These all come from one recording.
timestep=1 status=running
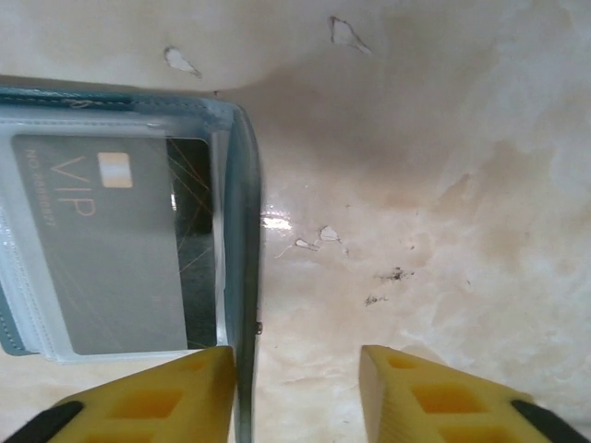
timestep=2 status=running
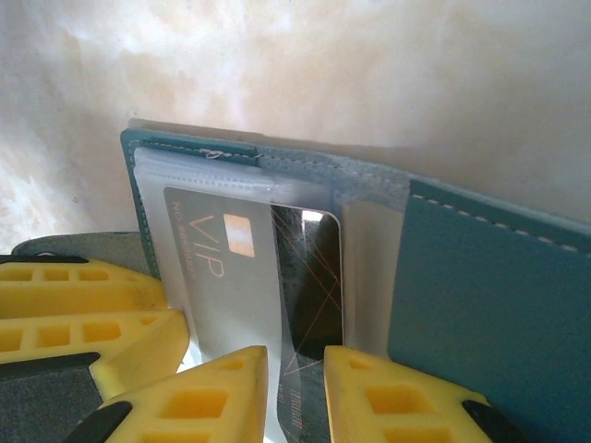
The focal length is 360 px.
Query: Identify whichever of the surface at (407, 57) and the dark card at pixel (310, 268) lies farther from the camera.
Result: The dark card at pixel (310, 268)
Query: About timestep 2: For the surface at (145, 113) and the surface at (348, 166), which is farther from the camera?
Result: The surface at (145, 113)
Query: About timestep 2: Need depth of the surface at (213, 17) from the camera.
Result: About 87 millimetres
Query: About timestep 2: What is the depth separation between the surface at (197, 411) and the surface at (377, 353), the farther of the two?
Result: About 21 millimetres
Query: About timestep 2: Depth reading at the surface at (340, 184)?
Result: About 84 millimetres
